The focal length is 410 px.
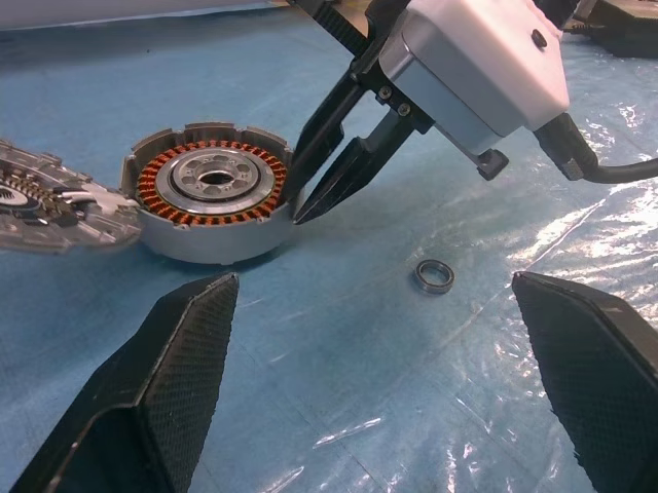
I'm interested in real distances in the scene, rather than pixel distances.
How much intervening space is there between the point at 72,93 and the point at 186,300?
1.114 ft

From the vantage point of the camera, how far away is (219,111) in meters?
0.325

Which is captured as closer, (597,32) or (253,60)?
(253,60)

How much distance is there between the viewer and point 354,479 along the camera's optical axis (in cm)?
13.4

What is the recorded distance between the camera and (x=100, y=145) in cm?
27.5

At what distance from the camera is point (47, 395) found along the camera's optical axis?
0.477ft

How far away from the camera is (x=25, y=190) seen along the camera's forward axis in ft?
0.478

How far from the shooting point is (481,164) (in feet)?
0.580

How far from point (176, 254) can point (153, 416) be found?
13.4cm

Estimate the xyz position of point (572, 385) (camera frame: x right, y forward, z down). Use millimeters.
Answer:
(48, 80, 27)

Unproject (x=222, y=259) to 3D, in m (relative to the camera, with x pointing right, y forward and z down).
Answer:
(-0.050, 0.190, 0.005)

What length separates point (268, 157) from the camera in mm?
227

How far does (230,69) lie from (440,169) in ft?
0.777

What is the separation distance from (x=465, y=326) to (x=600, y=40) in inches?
24.72

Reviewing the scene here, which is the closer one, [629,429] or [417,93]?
[629,429]

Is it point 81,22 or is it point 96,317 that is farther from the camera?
point 81,22

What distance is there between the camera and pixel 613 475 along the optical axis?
0.222ft
